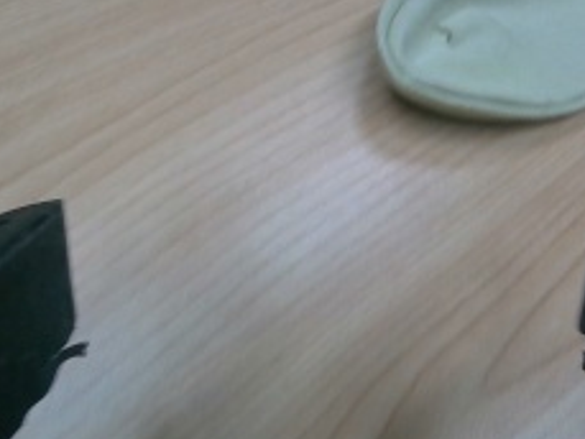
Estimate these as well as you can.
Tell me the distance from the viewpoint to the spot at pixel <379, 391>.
5.0 in.

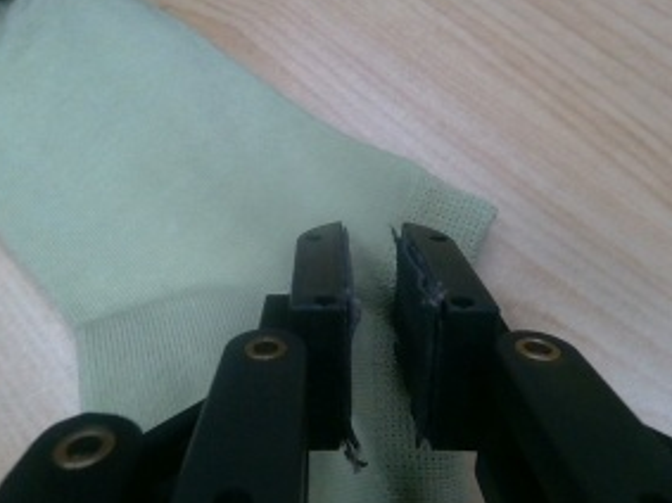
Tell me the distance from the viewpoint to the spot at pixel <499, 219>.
4.9 in.

